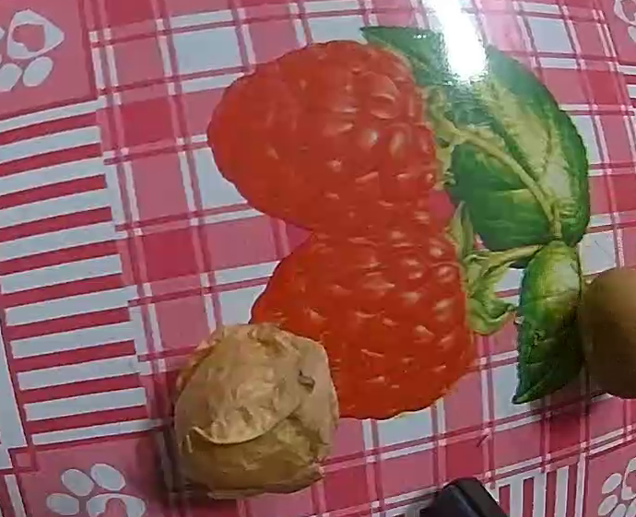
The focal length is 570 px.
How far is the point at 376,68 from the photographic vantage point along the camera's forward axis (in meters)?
0.11

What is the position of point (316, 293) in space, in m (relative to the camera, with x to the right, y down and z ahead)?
(0.000, 0.007, 0.110)

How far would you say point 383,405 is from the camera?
11.2 cm

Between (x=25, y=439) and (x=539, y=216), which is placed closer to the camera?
(x=25, y=439)

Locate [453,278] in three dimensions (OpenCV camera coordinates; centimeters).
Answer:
(2.8, 0.4, 11.6)

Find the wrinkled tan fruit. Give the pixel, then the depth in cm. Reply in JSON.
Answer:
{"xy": [254, 412], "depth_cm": 8.9}

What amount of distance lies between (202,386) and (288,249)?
0.03 meters

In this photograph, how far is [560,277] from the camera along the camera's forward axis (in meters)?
0.12

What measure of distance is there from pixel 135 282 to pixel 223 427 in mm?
33

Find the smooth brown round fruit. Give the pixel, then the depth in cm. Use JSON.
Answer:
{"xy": [631, 333], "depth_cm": 10.7}

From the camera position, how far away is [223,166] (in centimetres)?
10.7

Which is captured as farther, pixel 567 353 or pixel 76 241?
pixel 567 353

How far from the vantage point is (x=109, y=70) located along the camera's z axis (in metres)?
0.10

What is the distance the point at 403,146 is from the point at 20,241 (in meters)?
0.08

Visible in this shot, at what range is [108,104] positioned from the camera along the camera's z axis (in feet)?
0.34

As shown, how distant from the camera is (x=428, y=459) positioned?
114 mm

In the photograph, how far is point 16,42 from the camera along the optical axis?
9.8 cm
